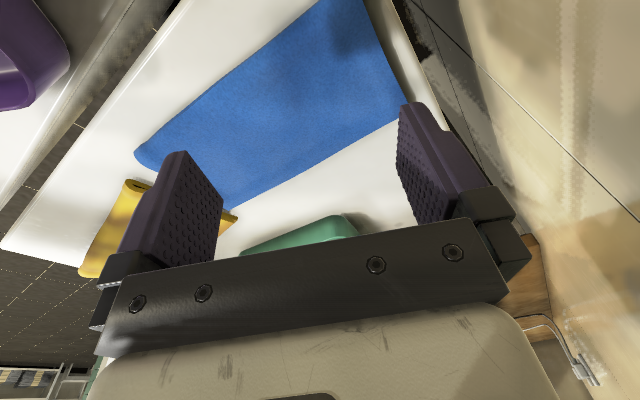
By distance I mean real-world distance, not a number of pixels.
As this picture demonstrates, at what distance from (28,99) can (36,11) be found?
56 mm

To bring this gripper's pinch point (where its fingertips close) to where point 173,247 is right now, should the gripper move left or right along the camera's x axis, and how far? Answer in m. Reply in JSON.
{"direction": "left", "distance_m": 0.044}

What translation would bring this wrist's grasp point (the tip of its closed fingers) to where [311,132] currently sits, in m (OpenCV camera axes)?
(0.002, -0.045, 0.127)

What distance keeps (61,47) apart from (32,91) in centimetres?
4.1

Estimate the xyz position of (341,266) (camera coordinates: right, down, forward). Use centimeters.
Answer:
(0.5, 1.6, 6.4)

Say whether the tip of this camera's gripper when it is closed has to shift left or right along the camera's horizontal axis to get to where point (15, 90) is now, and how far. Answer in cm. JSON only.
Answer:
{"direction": "left", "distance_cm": 20.3}

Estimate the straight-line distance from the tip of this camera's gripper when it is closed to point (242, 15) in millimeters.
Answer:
131

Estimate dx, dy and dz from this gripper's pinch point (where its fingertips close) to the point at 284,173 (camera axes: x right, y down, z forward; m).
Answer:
(-0.029, -0.009, 0.163)

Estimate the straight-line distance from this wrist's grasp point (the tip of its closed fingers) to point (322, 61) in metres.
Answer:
0.12

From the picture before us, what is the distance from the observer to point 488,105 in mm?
352

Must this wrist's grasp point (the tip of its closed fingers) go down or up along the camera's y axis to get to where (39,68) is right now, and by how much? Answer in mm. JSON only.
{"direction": "up", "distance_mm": 62}

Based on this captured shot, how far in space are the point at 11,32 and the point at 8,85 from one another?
0.07 meters

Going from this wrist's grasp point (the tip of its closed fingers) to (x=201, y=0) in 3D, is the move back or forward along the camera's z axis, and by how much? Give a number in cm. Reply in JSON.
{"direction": "forward", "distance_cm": 4.8}

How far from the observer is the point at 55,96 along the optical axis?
0.712 feet

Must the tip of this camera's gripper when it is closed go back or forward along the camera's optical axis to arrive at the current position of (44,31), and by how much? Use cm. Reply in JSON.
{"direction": "forward", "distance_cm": 4.1}

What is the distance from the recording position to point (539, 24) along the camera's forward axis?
159 millimetres

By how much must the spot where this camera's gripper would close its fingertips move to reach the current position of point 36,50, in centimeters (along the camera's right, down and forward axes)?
(-16.5, -7.2, 3.4)

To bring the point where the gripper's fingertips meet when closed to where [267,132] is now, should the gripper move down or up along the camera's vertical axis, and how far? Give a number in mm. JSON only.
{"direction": "up", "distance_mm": 44}

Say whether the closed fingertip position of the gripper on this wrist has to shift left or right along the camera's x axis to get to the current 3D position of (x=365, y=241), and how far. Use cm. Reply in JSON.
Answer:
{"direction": "right", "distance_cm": 2.2}

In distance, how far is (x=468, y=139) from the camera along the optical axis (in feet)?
2.28
